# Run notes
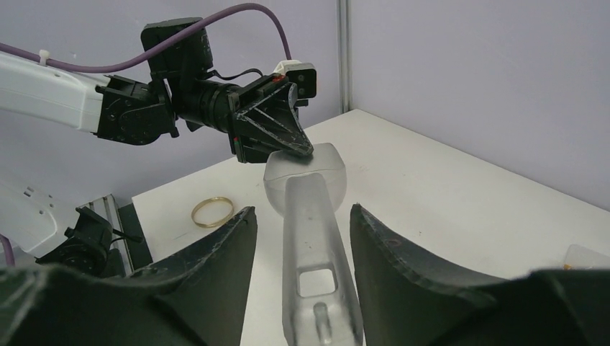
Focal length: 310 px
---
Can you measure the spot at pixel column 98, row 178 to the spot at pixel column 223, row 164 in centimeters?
28.6 centimeters.
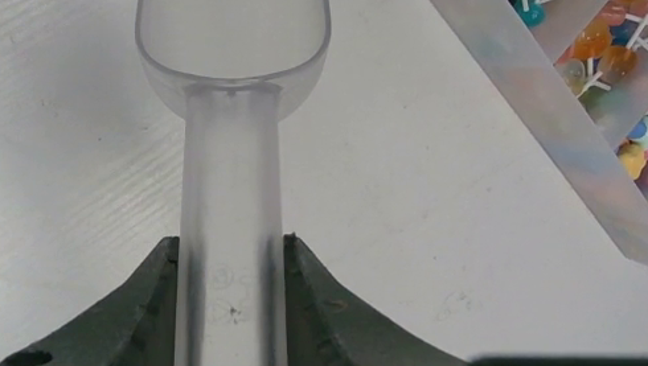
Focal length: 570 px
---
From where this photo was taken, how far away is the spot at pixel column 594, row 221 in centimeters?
44.1 centimeters.
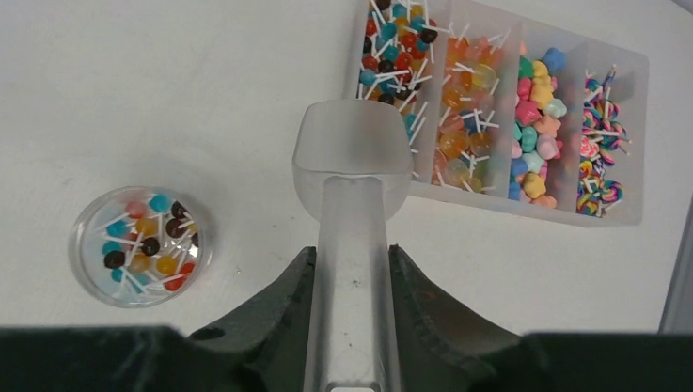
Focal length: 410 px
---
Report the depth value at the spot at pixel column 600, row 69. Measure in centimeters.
39.8 centimeters.
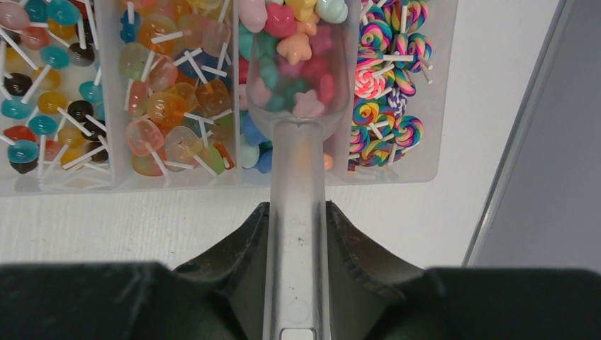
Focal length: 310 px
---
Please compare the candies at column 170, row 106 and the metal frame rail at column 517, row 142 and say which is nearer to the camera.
The candies.
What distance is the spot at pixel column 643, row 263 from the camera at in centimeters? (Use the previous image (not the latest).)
42.9 centimeters.
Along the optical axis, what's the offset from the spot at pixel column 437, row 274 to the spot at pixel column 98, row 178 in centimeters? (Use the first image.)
65.2 centimeters.
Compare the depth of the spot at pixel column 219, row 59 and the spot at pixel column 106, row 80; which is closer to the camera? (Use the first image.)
The spot at pixel column 106, row 80.
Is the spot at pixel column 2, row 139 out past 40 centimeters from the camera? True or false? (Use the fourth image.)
False.
